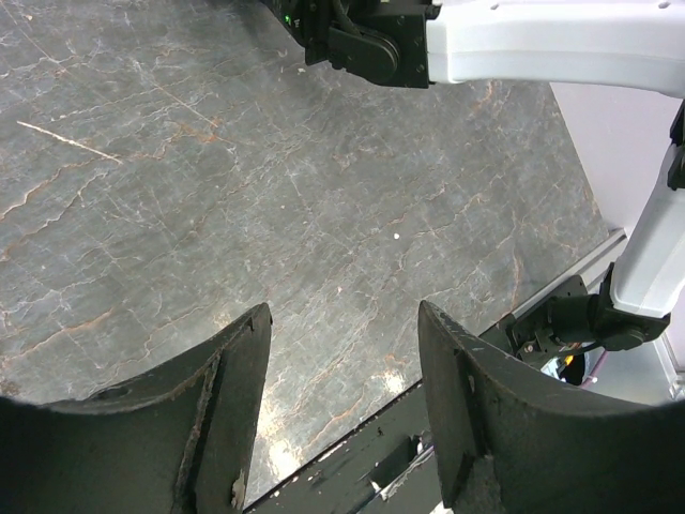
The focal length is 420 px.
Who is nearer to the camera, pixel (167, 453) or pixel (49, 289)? pixel (167, 453)
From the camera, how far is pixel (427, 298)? about 47.3 cm
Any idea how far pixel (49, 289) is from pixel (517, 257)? about 52.6 cm
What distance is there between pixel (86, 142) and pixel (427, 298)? about 35.4 cm
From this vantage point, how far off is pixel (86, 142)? about 31.6 cm
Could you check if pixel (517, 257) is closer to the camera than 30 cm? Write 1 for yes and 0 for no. 0
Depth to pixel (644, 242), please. about 37.9 cm
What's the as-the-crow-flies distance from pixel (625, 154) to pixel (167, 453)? about 82.8 cm
